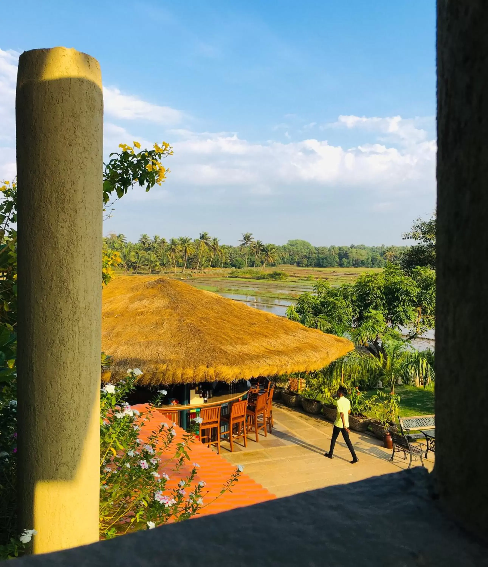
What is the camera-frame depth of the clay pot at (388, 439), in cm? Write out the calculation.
Edges: (387, 431), (390, 449)
Real span parallel to the image plane ~ 32.9 cm
Apparent span = sqrt((390 - 387)**2 + (449 - 431)**2) = 18 px
Focal length ~ 470 px
Distance = focal length * real span / apparent span = 470 * 32.9 / 18 = 859.1 cm
